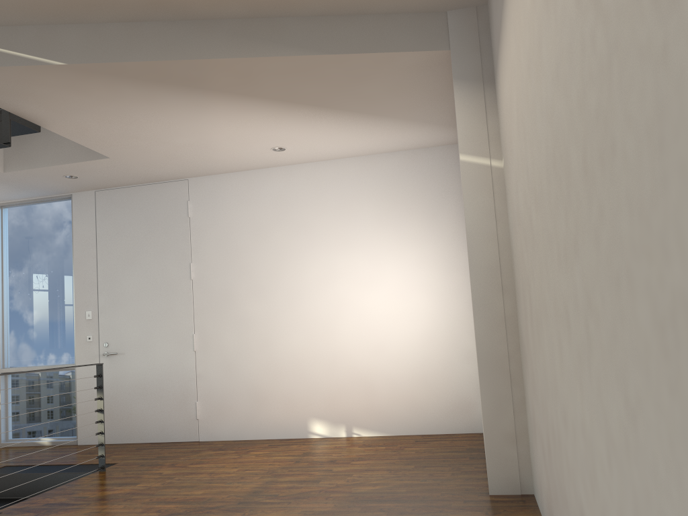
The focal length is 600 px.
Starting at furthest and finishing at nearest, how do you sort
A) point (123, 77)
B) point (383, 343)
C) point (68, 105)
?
point (383, 343)
point (68, 105)
point (123, 77)

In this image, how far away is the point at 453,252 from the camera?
14.9 ft

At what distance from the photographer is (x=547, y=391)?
189 cm

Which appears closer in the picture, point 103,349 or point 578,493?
point 578,493

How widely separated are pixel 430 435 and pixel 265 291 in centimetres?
172

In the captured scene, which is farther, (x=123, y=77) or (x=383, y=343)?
(x=383, y=343)

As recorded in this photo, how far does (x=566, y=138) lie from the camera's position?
118 cm

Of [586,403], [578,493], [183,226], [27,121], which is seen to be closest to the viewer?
[586,403]

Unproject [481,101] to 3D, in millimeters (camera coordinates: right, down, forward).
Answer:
(685, -860, 2971)

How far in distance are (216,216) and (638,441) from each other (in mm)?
4468

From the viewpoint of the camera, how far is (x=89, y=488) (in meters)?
3.47

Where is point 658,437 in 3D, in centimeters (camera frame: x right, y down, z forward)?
(39, 20, 74)

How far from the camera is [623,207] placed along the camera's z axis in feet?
2.65

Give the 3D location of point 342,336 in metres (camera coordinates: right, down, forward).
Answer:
(-0.01, 0.50, 4.68)

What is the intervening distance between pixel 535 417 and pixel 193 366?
3241 mm

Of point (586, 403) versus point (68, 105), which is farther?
point (68, 105)

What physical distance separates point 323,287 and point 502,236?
209cm

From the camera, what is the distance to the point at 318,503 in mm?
2858

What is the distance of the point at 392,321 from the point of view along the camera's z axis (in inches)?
182

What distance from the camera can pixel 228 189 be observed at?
4988mm

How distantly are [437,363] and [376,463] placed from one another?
3.72 ft

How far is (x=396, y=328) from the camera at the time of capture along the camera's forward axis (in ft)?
15.1

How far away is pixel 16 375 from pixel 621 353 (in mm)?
5675
